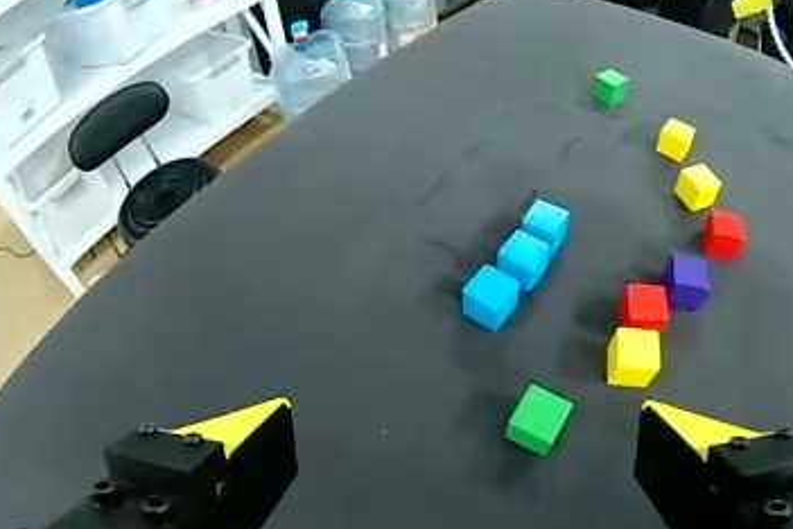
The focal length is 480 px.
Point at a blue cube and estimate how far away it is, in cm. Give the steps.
Position in the image: (491, 292)
Edges: (475, 320), (505, 274)
Apparent span = √((505 − 475)² + (320 − 274)²) = 55 px
True span ≈ 3.9 cm
Depth = focal length × true span / apparent span = 480 × 3.9 / 55 = 34.0 cm
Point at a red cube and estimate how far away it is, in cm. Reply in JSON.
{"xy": [647, 301], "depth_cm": 32.2}
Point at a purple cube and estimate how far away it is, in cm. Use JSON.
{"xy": [685, 274], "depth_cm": 33.6}
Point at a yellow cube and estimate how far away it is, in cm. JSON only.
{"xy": [635, 353], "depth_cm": 29.4}
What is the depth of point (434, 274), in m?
0.379
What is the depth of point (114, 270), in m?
0.380
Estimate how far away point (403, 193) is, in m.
0.444
